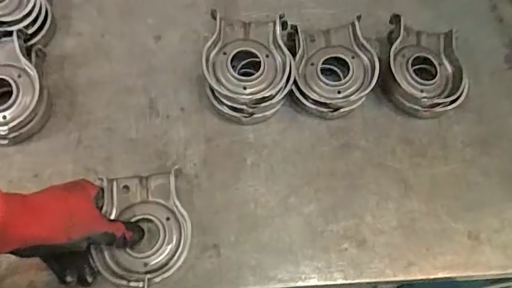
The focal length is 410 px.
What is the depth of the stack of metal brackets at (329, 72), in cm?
54.7
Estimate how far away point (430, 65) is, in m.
0.527
